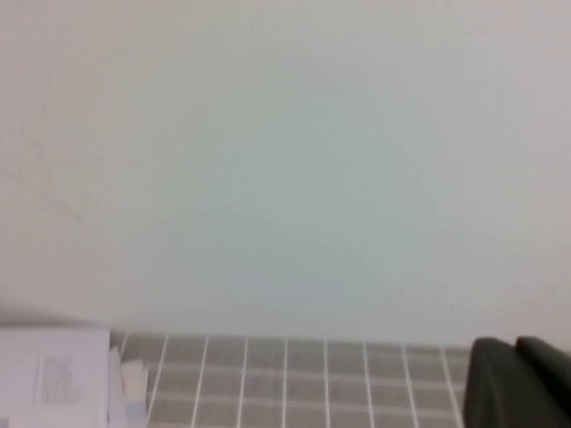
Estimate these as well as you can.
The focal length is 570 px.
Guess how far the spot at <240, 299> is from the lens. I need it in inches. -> 24.9 in from the camera.
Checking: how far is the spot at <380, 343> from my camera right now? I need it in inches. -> Its depth is about 26.9 in.
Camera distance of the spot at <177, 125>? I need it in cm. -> The depth is 49.2 cm.
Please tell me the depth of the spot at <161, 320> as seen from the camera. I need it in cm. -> I'd estimate 65.6 cm.
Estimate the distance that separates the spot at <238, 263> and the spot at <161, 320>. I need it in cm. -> Close to 13.4 cm.
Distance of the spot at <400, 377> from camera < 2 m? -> Yes
